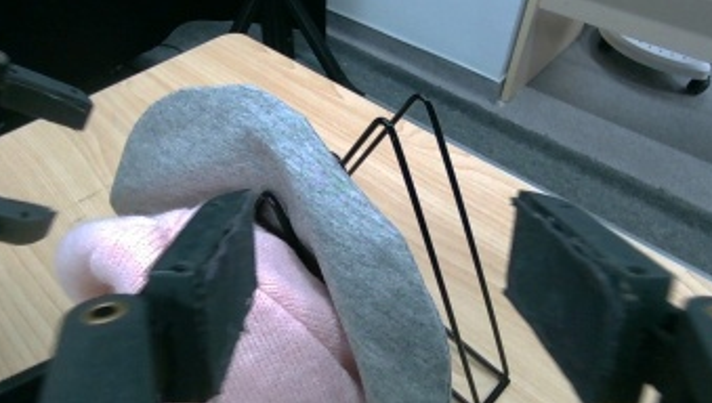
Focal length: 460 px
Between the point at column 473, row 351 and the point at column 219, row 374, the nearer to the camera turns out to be the point at column 219, row 374.
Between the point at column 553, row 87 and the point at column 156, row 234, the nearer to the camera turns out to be the point at column 156, row 234.
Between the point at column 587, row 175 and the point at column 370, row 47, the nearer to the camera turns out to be the point at column 587, row 175.
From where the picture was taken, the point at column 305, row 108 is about 49.4 cm away.
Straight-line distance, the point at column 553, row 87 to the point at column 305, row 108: 131.0 cm.
